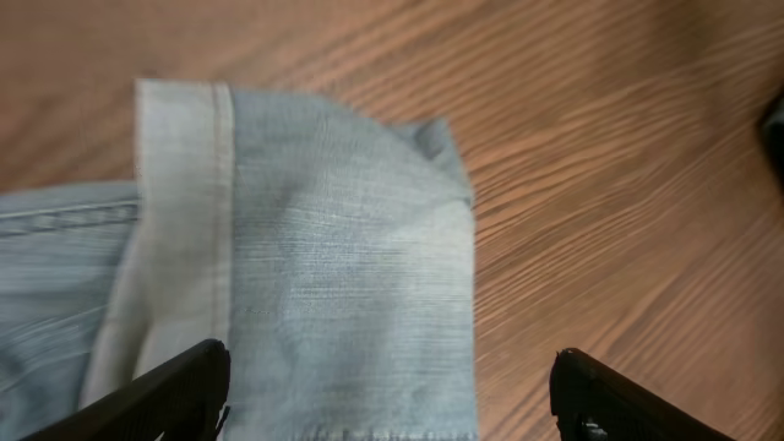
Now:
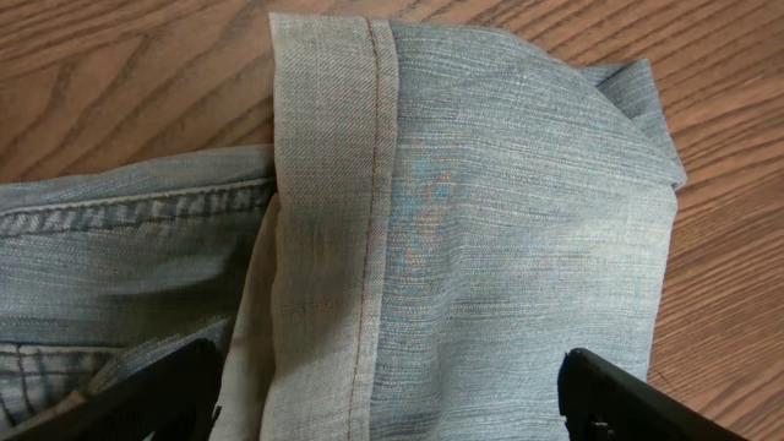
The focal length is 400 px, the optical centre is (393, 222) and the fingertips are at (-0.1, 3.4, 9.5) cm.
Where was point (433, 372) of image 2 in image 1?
[281, 342]
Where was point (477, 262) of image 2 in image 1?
[311, 255]
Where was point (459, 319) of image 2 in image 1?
[300, 299]
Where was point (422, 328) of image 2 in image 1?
[268, 304]
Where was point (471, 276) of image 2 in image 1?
[306, 266]
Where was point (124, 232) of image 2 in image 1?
[16, 238]
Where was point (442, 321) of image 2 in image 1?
[285, 300]
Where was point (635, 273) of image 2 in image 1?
[447, 267]
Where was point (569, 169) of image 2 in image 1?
[372, 185]
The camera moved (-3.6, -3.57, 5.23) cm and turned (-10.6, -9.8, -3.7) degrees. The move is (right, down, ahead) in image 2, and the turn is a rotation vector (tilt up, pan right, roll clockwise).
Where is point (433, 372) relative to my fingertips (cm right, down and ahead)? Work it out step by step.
In image 1: (281, 342)
Lens distortion: small
With the camera's turn undone = (281, 342) rotated by (10.6, 9.8, 3.7) degrees = (350, 257)
Disparity in y = 257 − 372 = -115 px
Pixels from centre = 257 − 222 = 35 px
Depth = (focal length × move down − pixels from centre × move ahead) ÷ disparity = (400 × (-3.57) − 35 × 5.23) ÷ (-115) = (-1428 − 183.05) ÷ (-115) = -1611.05 ÷ (-115) = 14.0 cm
Right of the camera = (x − centre x) × depth ÷ focal length = (433 − 393) × 14.0 ÷ 400 = 1.4 cm
Down from the camera = (y − centre y) × depth ÷ focal length = (372 − 222) × 14.0 ÷ 400 = 5.2 cm
From the fingertips = (right, down, depth) − fingertips = (1.4, 5.2, 14.0) − (-0.1, 3.4, 9.5) = (1.5, 1.8, 4.5) cm
Would closing now pinch that exact spot? no
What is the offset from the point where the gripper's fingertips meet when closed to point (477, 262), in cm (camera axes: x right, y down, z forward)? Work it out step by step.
In image 1: (311, 255)
Lens distortion: small
With the camera's turn undone = (311, 255) rotated by (10.6, 9.8, 3.7) degrees = (381, 178)
Disparity in x = 381 − 477 = -96 px
Pixels from centre = 381 − 393 = -12 px
Depth = (focal length × move right − pixels from centre × move ahead) ÷ disparity = (400 × (-3.6) − (-12) × 5.23) ÷ (-96) = (-1440 − (-62.76)) ÷ (-96) = -1377.24 ÷ (-96) = 14.3 cm
Right of the camera = (x − centre x) × depth ÷ focal length = (477 − 393) × 14.3 ÷ 400 = 3.0 cm
Down from the camera = (y − centre y) × depth ÷ focal length = (262 − 222) × 14.3 ÷ 400 = 1.4 cm
From the fingertips = (right, down, depth) − fingertips = (3.0, 1.4, 14.3) − (-0.1, 3.4, 9.5) = (3.1, -2.0, 4.8) cm
Would closing now pinch that exact spot? no
